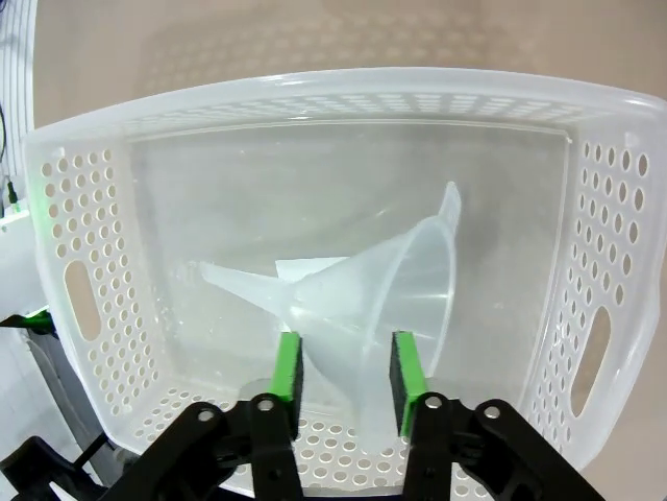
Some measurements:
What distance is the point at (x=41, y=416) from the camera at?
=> 192.6 cm
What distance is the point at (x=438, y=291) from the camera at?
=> 19.2 cm
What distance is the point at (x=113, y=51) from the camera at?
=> 19.5 cm
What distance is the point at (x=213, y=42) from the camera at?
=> 17.9 cm
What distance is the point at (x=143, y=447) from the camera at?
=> 21.2 cm
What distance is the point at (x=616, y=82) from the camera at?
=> 13.5 cm
